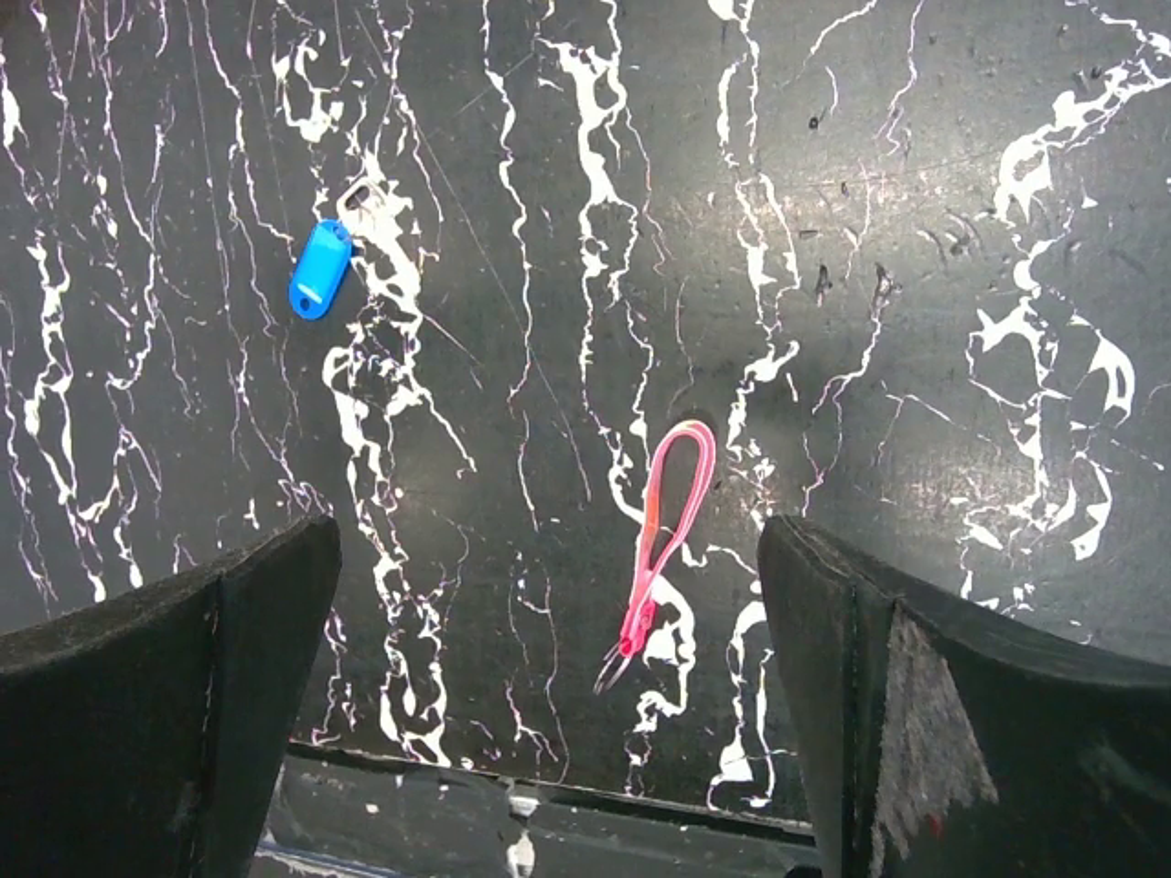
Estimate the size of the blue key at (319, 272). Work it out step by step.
True size: about 4.7 cm
Edge pixels: (302, 315), (339, 224)
Apparent size = sqrt((339 - 302)^2 + (315 - 224)^2) = 98 px
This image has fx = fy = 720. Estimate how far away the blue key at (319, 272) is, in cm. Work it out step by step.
Distance = focal length * true size / apparent size = 720 * 4.7 / 98 = 34.5 cm
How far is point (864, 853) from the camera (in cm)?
9.8
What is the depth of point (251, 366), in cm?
35.7
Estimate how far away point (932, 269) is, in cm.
25.5
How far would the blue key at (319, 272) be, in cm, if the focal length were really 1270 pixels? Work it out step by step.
Distance = focal length * true size / apparent size = 1270 * 4.7 / 98 = 60.9 cm
